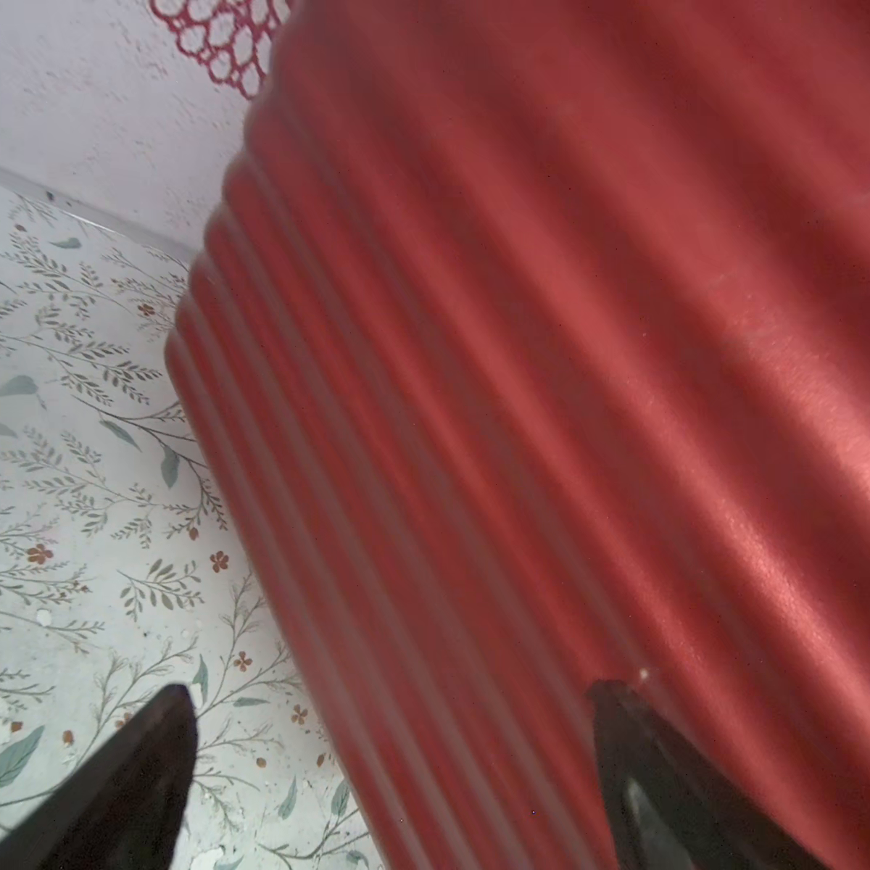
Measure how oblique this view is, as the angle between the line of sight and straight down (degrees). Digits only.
50
